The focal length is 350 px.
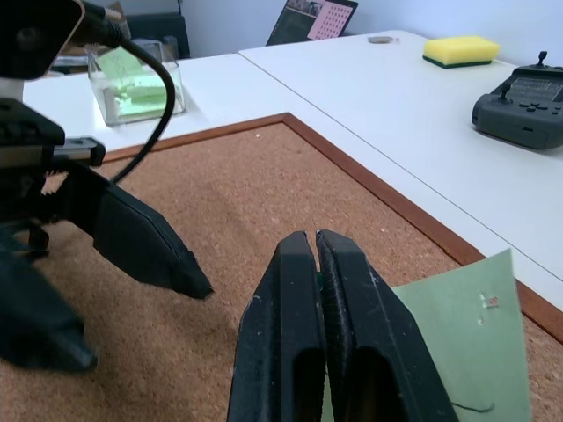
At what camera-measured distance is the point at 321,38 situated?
0.871 meters

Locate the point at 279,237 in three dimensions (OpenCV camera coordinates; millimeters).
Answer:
(1, 17, 225)

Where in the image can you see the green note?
(456, 333)

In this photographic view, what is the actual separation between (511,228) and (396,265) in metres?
0.111

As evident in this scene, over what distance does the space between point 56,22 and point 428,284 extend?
0.201 m

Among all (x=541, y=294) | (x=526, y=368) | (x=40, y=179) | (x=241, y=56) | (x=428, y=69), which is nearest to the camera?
(x=40, y=179)

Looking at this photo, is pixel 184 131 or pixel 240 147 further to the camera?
pixel 184 131

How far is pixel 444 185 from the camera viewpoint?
0.295 m

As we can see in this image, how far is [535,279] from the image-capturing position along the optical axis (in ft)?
0.705

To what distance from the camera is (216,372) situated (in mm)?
158

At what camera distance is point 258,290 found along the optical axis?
0.074 m

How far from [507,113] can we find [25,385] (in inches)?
16.88

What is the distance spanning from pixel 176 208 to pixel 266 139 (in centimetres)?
12.6

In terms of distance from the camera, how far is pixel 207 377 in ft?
0.511

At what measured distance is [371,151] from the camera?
13.44 inches

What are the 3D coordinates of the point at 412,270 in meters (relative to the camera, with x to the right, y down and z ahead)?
(0.080, 0.035, 0.207)

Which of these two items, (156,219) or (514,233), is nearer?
(156,219)

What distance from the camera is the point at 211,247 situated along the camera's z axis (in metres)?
0.221
